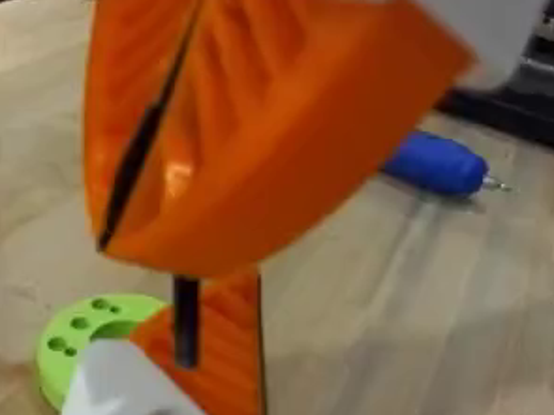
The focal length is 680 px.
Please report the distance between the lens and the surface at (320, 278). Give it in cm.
47.4
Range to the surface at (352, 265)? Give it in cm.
49.5
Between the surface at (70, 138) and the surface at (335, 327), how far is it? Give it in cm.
28.8
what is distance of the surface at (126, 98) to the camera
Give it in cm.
15.0
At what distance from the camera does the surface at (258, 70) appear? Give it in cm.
11.8
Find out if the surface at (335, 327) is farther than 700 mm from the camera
no
